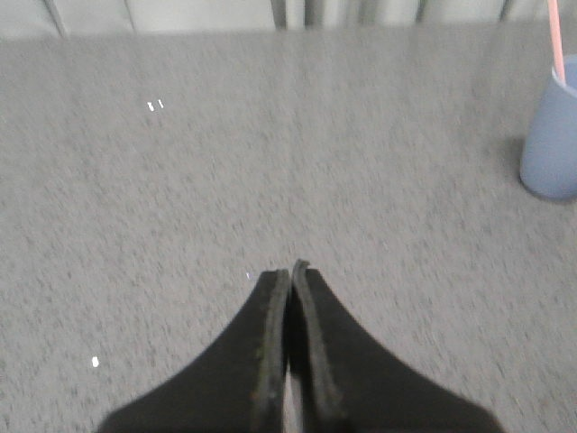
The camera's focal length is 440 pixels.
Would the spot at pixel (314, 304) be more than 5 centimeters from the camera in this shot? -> yes
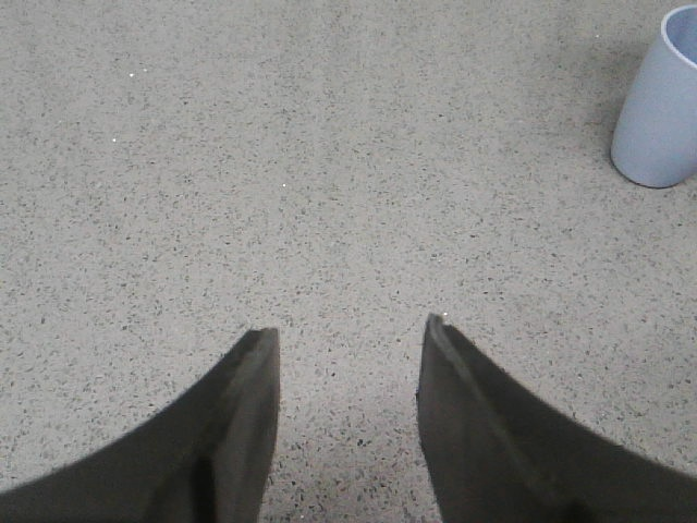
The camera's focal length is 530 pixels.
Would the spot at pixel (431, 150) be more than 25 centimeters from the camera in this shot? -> yes
